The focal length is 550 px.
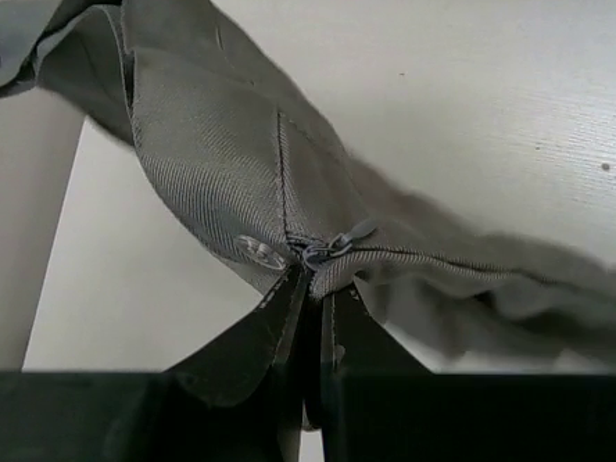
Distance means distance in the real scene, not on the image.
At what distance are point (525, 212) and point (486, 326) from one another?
0.102 meters

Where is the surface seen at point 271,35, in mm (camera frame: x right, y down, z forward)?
(-43, -229, 635)

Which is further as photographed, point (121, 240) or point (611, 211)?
point (121, 240)

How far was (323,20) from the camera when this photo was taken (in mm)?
593

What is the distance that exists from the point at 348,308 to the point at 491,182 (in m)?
0.394

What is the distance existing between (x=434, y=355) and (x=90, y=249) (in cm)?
54.4

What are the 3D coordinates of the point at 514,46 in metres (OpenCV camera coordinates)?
(0.183, -0.164, 0.468)

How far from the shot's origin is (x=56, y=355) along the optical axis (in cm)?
81.8

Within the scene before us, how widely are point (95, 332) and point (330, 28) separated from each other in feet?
1.687

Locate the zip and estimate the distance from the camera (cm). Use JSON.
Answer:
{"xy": [339, 243], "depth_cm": 14.0}

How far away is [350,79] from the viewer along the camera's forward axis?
56.5 cm

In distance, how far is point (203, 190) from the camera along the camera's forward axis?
16.0 centimetres

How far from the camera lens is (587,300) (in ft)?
1.343

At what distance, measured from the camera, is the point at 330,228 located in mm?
145

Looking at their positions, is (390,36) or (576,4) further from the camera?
(390,36)

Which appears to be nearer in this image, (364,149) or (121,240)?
(364,149)

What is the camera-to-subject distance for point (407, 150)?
520 mm

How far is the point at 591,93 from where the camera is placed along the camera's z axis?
42.7 cm
